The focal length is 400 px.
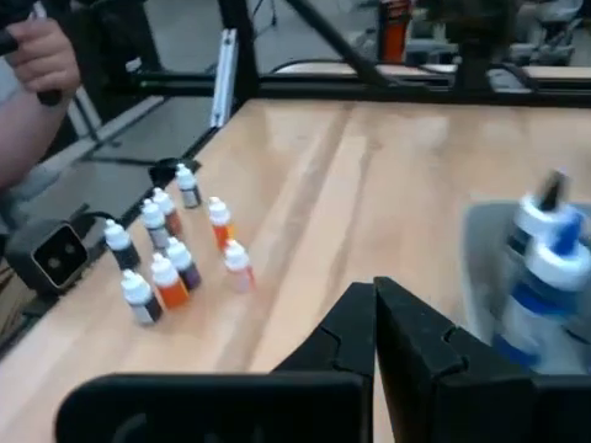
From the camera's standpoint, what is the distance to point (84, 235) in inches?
15.37

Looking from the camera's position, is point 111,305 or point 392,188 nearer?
point 111,305

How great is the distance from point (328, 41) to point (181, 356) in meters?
0.495

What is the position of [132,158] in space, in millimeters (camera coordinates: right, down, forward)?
(-924, -362, 2382)

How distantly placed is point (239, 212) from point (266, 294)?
0.410 feet

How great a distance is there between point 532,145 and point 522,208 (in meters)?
0.304

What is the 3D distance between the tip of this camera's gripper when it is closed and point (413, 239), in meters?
0.274

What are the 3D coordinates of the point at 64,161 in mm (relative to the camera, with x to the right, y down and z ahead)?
(-1318, -343, 2427)

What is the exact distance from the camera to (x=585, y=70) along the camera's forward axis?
614mm

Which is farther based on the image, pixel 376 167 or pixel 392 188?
pixel 376 167

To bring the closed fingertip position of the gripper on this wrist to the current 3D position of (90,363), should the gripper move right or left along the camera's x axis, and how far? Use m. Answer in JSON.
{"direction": "left", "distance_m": 0.168}

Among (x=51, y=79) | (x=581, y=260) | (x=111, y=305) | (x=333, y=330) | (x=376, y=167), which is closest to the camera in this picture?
(x=333, y=330)

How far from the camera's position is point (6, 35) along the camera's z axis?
1.574 feet

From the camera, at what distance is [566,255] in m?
0.196

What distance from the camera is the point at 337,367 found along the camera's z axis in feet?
0.196

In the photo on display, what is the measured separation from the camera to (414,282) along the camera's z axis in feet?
1.063

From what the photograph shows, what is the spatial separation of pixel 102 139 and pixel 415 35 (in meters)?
2.011

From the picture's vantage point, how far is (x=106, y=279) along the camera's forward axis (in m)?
0.371

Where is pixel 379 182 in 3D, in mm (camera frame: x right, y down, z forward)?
(96, -44, 445)

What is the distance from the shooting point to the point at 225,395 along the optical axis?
3.6cm

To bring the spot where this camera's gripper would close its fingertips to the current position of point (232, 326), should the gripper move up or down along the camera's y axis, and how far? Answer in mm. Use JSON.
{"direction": "down", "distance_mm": 62}

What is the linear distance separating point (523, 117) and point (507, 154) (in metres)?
0.118

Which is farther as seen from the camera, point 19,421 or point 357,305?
point 19,421

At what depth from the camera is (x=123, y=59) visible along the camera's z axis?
72.3 cm

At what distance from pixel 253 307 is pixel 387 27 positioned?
239.6 cm

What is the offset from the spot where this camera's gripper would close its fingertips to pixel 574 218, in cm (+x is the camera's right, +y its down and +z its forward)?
(12.6, -2.1, 8.9)

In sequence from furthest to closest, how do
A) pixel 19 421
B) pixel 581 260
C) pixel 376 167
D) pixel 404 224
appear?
pixel 376 167, pixel 404 224, pixel 19 421, pixel 581 260
